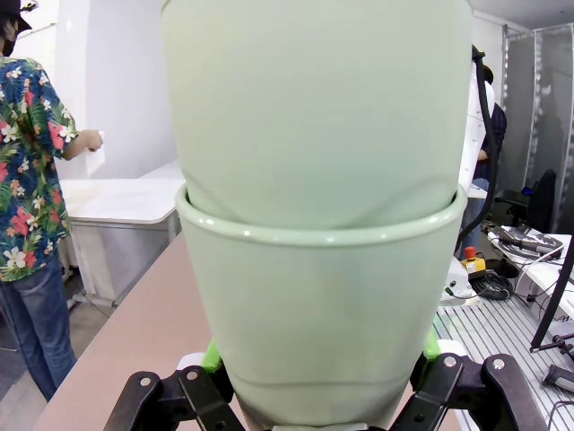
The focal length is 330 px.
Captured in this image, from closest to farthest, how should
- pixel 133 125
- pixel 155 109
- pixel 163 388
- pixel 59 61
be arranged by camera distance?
pixel 163 388 → pixel 59 61 → pixel 133 125 → pixel 155 109

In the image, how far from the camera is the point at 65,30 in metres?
1.37

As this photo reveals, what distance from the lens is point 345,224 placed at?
65 millimetres

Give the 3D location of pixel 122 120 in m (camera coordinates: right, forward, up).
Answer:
(-1.178, 2.001, 0.715)

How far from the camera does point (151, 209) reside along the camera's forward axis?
1159mm

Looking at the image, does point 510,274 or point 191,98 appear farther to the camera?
point 510,274

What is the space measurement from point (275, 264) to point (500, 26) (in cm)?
484.4

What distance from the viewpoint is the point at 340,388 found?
0.274ft

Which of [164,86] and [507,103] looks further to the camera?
[507,103]

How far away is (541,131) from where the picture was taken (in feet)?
9.08

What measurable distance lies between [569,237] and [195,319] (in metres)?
1.57

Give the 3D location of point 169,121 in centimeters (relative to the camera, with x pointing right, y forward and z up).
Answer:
(-114.6, 283.7, 95.6)

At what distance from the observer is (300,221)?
2.58 inches

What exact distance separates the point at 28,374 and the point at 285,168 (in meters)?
2.01

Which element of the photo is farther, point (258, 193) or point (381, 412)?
point (381, 412)

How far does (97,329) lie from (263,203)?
213.8 cm

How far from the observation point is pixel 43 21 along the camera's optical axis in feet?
4.27

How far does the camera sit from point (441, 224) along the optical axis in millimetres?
67

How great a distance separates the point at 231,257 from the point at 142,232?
261.4 centimetres

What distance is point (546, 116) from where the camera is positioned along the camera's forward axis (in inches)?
103.54

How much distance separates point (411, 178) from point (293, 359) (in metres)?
0.05

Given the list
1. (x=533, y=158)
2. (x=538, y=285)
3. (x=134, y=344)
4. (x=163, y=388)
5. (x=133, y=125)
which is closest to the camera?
(x=163, y=388)

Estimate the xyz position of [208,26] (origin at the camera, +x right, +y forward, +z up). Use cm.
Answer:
(-1.5, 5.3, 3.7)
